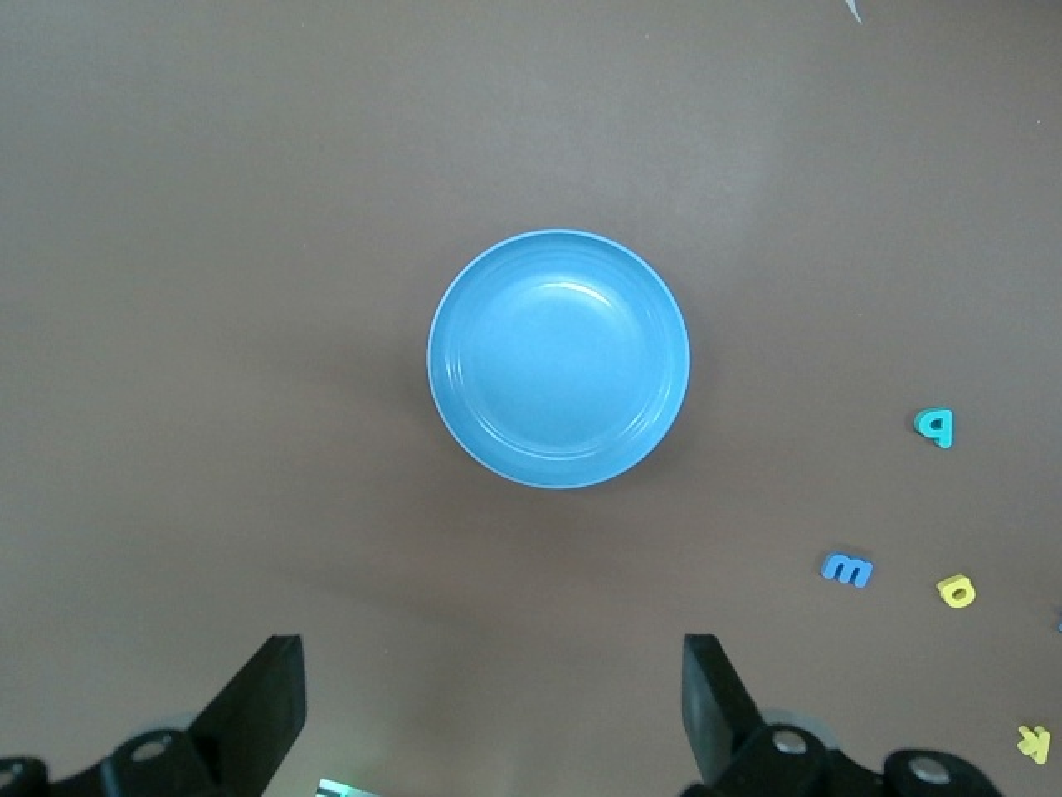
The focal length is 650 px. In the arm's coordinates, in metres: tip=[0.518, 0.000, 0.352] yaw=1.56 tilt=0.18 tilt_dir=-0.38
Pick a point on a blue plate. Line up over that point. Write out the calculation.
Blue plate: pixel (558, 347)
Where the gripper would land: (551, 371)
Gap right in the image ~ 0.006 m
Gap up in the image ~ 0.019 m
Image right, in the arm's axes = (cos(yaw), sin(yaw)) = (cos(1.56), sin(1.56)) = (0.011, 1.000)
Image up, in the arm's axes = (-sin(yaw), cos(yaw)) = (-1.000, 0.011)
Move = gap right * image right + gap up * image up = 0.006 * (0.011, 1.000) + 0.019 * (-1.000, 0.011) = (-0.019, 0.006) m
Target = tip + move = (0.518, 0.000) + (-0.019, 0.006) = (0.499, 0.006) m
Length of the move = sqrt((-0.019)**2 + 0.006**2) = 0.01992 m
Lined up already (within 0.02 m)? 0.01992 < 0.02, so yes
